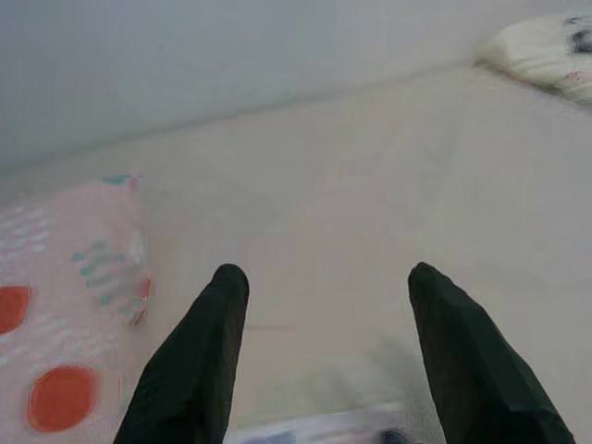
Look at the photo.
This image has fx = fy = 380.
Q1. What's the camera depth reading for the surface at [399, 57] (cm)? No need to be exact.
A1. 90 centimeters.

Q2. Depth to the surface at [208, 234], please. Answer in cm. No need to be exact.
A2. 58 centimeters.

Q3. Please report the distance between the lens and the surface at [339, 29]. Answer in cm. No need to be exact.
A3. 82 centimeters.

